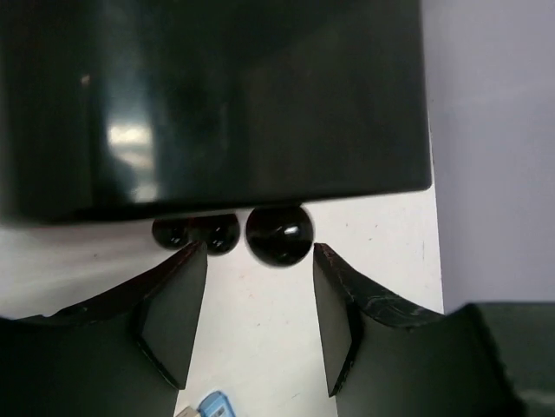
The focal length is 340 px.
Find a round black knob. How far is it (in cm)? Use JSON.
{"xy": [280, 234], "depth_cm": 14.2}
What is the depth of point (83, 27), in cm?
8.0
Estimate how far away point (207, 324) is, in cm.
29.8
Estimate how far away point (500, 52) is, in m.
0.511
